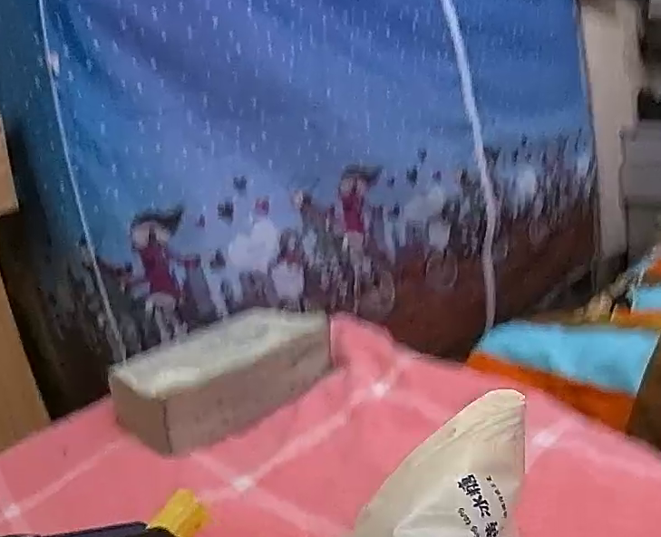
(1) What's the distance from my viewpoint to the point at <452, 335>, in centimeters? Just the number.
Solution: 114.9
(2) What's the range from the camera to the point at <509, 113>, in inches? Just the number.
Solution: 48.3
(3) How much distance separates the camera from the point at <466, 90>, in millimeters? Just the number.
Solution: 1120
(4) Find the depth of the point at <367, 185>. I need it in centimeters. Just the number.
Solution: 97.0
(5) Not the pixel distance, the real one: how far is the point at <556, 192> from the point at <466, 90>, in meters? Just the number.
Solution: 0.449
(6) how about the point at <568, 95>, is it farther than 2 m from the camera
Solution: nope
